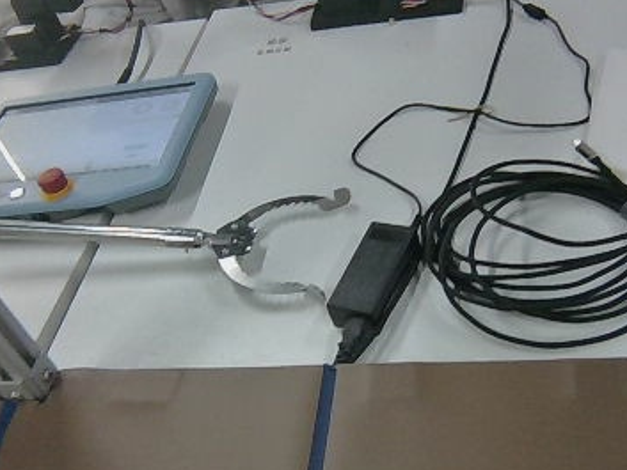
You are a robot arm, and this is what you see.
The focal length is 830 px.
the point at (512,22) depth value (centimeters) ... 98.9
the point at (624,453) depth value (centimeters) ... 47.4
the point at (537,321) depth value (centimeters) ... 65.3
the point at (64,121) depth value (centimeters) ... 100.8
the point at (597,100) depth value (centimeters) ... 83.7
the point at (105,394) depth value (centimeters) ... 61.1
